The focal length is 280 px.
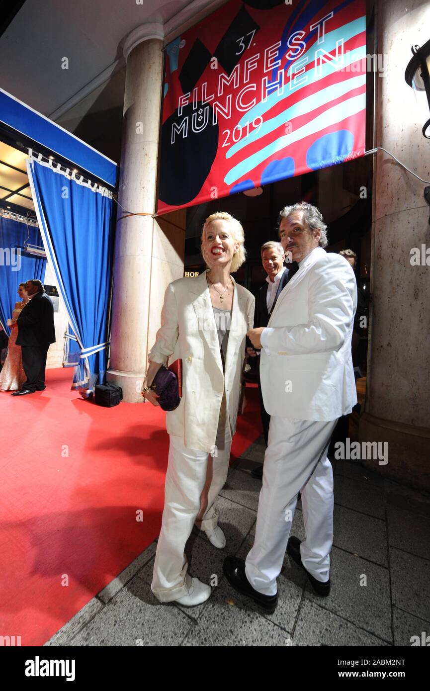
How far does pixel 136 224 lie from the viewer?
4.86 metres

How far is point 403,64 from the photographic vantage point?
2805 millimetres

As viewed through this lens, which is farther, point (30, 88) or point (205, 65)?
point (30, 88)

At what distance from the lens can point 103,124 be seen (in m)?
6.80

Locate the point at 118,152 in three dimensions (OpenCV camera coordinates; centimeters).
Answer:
(-275, -546, 794)

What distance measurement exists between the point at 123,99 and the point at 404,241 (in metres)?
6.92

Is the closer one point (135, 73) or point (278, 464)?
point (278, 464)

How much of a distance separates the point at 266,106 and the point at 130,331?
374cm

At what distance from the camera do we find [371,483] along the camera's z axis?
2543 mm

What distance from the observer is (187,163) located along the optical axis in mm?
4293

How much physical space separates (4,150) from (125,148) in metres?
2.40

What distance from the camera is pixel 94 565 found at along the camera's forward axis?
156cm

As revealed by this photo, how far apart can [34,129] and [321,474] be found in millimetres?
5302

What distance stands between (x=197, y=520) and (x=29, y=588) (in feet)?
3.00

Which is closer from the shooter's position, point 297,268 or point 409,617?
point 409,617

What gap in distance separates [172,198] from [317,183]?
623cm

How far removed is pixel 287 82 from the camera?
11.0 feet

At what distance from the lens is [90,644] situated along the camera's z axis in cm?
116

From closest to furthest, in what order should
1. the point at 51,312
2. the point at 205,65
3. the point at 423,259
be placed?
the point at 423,259 < the point at 205,65 < the point at 51,312

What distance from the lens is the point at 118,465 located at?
271 centimetres

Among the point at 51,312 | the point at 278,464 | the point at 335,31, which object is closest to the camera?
the point at 278,464

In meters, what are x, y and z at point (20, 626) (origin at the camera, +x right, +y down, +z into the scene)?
(-0.85, 1.23, 1.23)

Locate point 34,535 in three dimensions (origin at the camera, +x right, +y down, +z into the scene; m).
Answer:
(-1.15, 1.21, 1.78)
